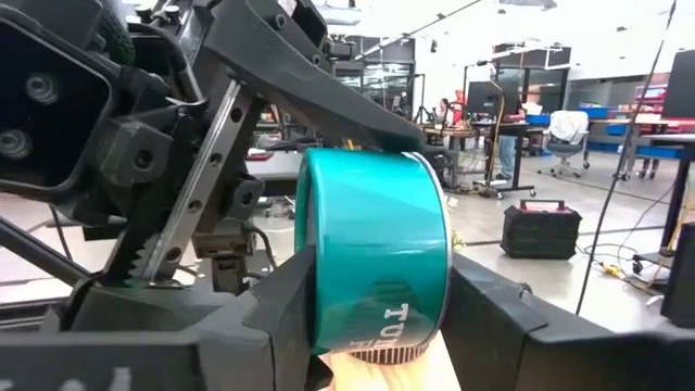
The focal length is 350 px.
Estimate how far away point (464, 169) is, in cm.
450.1
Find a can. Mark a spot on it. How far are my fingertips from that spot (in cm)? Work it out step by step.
Where the fingertips would meet: at (378, 258), depth ≈ 10.9 cm
Can: at (374, 261), depth ≈ 8.6 cm
Forward = object depth - fingertip depth = 8.6 - 10.9 = -2.3 cm
Right of the fingertips ≈ -0.3 cm
Down from the fingertips ≈ -0.3 cm
Straight-line distance = √(forward² + right² + down²) = √((-2.3)² + (-0.3)² + (-0.3)²) = 2.3 cm
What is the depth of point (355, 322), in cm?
8.8
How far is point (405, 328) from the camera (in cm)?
9.2
